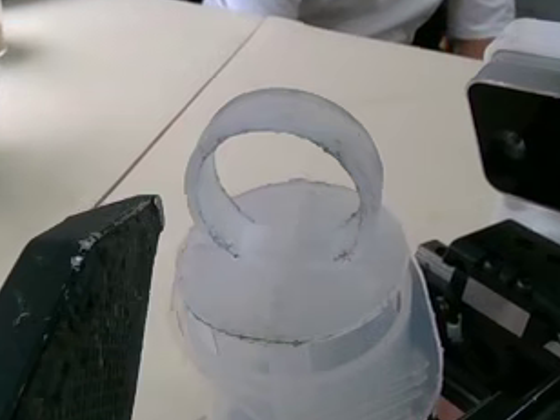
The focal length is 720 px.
**which one closer to camera, the surface at [428, 330] or the surface at [146, 13]?
A) the surface at [146, 13]
B) the surface at [428, 330]**
B) the surface at [428, 330]

**Looking at this photo, what's the depth of the surface at [79, 313]?
A) 0.073 m
B) 0.160 m**
A) 0.073 m

**Which is farther away in this picture, the surface at [311, 10] or the surface at [420, 364]?
A) the surface at [311, 10]
B) the surface at [420, 364]**
A) the surface at [311, 10]

**More than 0.079 m between the camera and the surface at [531, 100]?
A) No
B) Yes**
B) Yes

